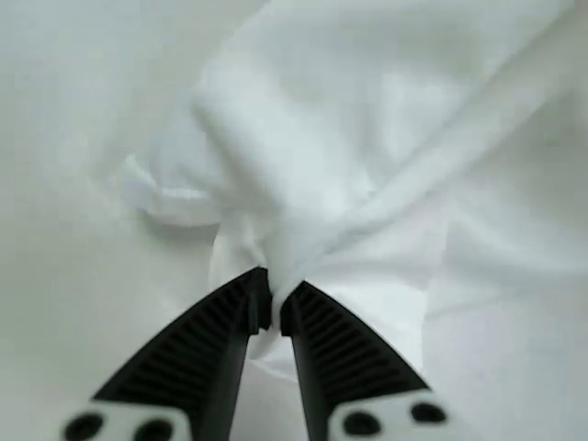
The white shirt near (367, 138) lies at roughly 6.2in from the camera.
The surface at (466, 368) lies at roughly 8.1in from the camera.
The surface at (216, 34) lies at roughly 6.5in from the camera.
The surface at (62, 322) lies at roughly 8.6in from the camera.
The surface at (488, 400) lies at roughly 8.3in from the camera.
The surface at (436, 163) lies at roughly 6.3in from the camera.
